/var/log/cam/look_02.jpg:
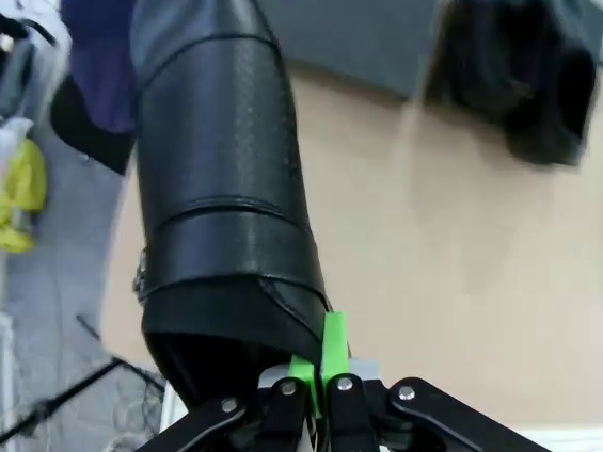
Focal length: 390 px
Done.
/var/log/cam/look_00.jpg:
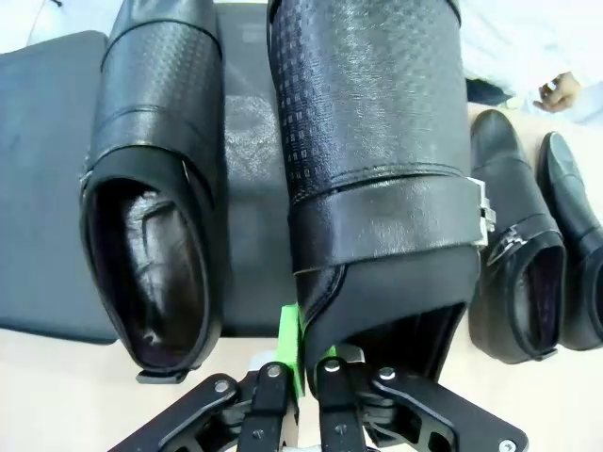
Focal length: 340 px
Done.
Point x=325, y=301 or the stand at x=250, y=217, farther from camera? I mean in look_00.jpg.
The stand at x=250, y=217

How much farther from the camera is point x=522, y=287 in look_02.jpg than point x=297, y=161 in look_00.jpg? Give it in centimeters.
35.5 centimetres

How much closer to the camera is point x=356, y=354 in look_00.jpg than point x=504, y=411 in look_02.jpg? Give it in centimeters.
32.8 centimetres

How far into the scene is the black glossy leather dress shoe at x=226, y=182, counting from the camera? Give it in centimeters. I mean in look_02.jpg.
12.4 centimetres

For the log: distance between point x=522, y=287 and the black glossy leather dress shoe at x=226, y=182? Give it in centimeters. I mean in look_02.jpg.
46.8 centimetres

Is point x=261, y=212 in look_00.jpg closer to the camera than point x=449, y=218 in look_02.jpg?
Yes

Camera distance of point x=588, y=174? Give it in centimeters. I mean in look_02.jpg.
47.0 centimetres

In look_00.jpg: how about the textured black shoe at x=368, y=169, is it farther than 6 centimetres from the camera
Yes

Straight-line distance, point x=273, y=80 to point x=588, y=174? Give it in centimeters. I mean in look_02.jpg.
55.4 centimetres

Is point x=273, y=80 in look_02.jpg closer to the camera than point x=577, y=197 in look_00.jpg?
Yes

